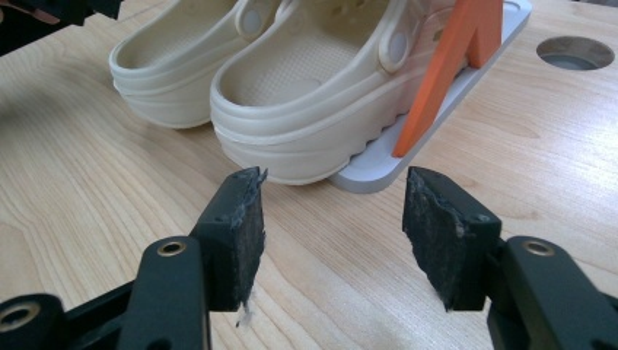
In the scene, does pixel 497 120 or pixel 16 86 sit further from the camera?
pixel 16 86

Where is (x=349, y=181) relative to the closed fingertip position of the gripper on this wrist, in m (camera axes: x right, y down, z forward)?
(0.015, -0.002, 0.076)

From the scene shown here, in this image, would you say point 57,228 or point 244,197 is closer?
point 244,197

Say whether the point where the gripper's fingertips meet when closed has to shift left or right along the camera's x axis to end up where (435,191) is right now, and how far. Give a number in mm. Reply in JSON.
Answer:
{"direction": "right", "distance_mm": 25}

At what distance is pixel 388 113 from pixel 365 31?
8.2cm

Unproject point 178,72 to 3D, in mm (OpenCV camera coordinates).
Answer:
(-85, -67, 207)

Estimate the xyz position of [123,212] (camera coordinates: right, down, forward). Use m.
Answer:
(-0.125, 0.025, 0.214)

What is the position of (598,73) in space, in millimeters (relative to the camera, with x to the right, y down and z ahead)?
(210, -73, 228)

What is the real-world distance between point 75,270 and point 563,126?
12.56 inches

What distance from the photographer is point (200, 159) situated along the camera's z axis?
23.5 centimetres

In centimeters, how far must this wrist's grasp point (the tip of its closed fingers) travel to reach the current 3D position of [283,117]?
5.7

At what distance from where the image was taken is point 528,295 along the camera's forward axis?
0.056 m

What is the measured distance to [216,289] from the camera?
7.5 centimetres

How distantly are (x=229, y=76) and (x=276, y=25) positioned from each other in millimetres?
48

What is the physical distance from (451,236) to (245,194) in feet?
0.173

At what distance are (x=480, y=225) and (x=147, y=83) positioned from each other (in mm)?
209

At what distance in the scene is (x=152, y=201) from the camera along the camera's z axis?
0.708 feet

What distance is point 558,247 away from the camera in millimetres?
66

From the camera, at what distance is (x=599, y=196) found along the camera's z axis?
6.66 inches

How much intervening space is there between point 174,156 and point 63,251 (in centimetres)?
9.2

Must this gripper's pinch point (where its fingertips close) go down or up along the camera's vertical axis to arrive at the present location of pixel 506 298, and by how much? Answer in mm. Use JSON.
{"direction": "down", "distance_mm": 19}

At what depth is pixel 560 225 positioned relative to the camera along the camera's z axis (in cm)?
16.2

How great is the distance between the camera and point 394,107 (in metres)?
0.195

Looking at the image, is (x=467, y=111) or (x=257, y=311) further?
(x=467, y=111)

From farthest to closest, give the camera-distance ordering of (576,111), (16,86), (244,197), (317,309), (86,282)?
1. (16,86)
2. (576,111)
3. (86,282)
4. (317,309)
5. (244,197)

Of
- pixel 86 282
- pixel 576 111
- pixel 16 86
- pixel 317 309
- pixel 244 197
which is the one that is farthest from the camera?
pixel 16 86

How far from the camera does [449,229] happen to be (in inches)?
3.02
